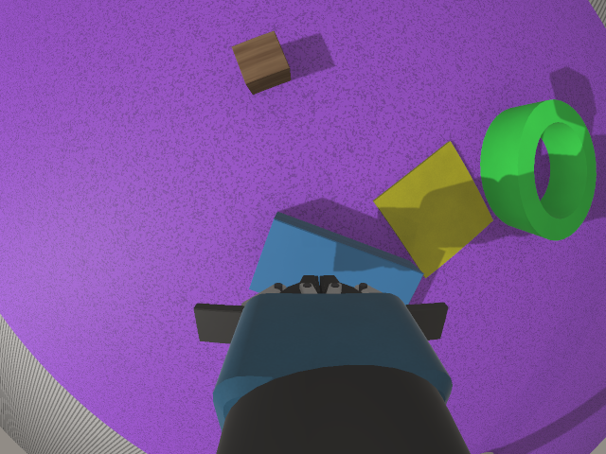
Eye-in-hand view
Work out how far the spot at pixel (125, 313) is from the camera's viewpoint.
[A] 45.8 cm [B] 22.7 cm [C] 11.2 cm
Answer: [B]
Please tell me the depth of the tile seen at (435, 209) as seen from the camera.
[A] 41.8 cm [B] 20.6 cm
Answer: [B]
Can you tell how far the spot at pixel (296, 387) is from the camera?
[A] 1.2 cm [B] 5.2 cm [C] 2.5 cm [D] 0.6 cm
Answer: [B]
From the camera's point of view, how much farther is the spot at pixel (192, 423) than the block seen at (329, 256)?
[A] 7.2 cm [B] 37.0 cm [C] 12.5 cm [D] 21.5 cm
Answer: [A]
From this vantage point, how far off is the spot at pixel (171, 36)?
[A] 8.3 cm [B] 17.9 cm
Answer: [B]
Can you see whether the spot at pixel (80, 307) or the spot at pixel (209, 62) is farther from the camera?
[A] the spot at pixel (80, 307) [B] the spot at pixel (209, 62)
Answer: [A]
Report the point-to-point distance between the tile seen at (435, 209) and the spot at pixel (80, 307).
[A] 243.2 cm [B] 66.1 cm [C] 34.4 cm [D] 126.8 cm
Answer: [C]
